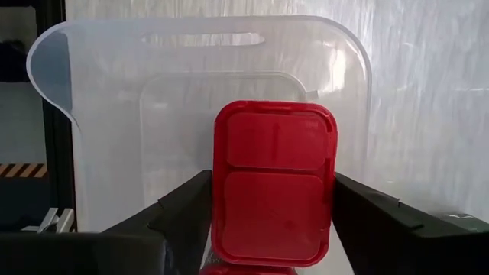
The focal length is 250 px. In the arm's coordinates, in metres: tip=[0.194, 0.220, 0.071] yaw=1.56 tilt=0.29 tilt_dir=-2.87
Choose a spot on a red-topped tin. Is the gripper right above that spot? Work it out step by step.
Red-topped tin: at (273, 190)
Going straight down, the gripper lands at: (269, 180)
Gap right in the picture ≈ 0.001 m
Gap up in the picture ≈ -0.001 m
Picture right, in the arm's axes = (cos(yaw), sin(yaw)) = (cos(1.56), sin(1.56)) = (0.011, 1.000)
Picture up, in the arm's axes = (-sin(yaw), cos(yaw)) = (-1.000, 0.011)
Move = gap right × picture right + gap up × picture up = 0.001 × (0.011, 1.000) + (-0.001) × (-1.000, 0.011) = (0.001, 0.001) m
Goal = tip + move = (0.194, 0.220) + (0.001, 0.001) = (0.195, 0.221) m
Distance to move = √(0.001² + 0.001²) = 0.001 m
Lined up (within 0.02 m)? 0.001 < 0.02, so yes
